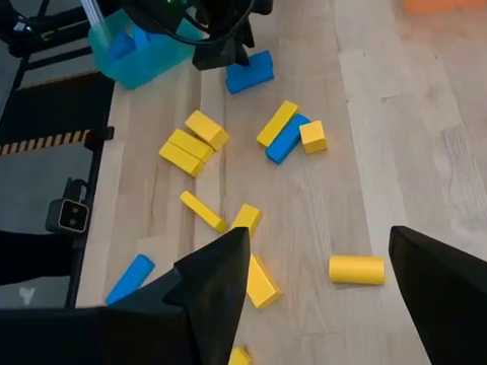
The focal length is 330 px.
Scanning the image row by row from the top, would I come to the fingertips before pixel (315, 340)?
Yes.
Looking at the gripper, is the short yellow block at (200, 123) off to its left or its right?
Left.
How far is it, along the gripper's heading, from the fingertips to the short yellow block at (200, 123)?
0.395 meters.
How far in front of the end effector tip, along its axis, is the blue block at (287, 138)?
0.355 meters.
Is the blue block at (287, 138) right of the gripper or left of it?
Left.
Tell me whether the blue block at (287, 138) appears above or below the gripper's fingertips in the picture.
Above.
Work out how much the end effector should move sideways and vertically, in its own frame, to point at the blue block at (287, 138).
Left 0.015 meters; down 0.046 meters.
